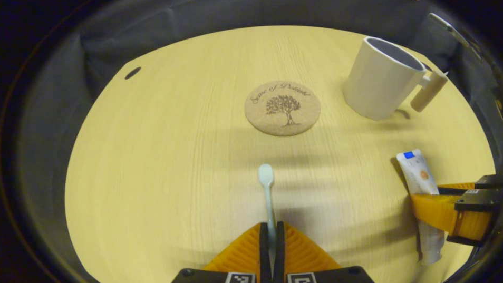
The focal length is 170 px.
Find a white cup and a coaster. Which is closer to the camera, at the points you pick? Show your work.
White cup: pixel (388, 72), depth ≈ 12.5 cm
Coaster: pixel (282, 108), depth ≈ 20.2 cm
Depths: 12.5 < 20.2
Closer: white cup
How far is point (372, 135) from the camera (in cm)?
18.9
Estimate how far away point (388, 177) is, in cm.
16.7
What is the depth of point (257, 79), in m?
0.226
